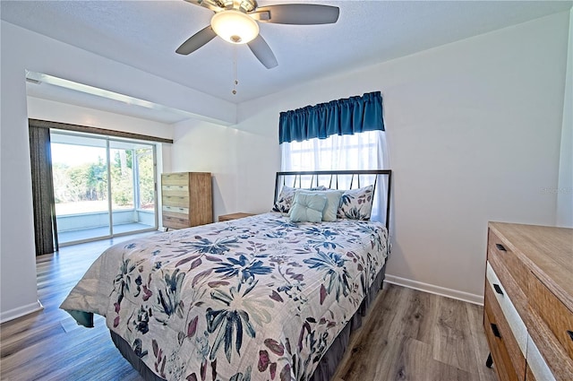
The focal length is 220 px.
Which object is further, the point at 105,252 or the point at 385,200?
the point at 385,200

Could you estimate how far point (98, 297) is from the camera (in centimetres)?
144

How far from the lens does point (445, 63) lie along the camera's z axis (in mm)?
2244

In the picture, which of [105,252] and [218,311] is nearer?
[218,311]

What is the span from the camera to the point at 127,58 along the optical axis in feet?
8.20

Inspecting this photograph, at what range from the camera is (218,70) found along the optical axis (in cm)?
276

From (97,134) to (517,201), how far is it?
622 cm

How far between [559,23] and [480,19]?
1.88 ft

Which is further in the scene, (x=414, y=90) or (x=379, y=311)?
(x=414, y=90)

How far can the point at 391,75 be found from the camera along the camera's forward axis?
2531 mm

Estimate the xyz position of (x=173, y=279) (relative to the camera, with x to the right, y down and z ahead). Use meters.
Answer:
(-0.54, 0.42, 1.06)

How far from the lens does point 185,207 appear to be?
14.1 feet

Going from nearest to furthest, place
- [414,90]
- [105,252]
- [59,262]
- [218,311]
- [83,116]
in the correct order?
[218,311] → [105,252] → [414,90] → [59,262] → [83,116]

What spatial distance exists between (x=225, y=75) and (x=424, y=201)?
281cm

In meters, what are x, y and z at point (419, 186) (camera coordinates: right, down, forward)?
(1.42, -0.04, 2.40)

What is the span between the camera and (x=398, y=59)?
2479 mm

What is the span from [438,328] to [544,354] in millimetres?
1293

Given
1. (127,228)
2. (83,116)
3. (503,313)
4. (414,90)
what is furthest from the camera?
(127,228)

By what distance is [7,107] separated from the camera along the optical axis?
1.90 m

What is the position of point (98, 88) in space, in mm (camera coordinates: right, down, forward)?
(-2020, -1099, 2420)

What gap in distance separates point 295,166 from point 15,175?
2.82 m

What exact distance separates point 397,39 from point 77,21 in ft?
9.30

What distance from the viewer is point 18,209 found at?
1971mm
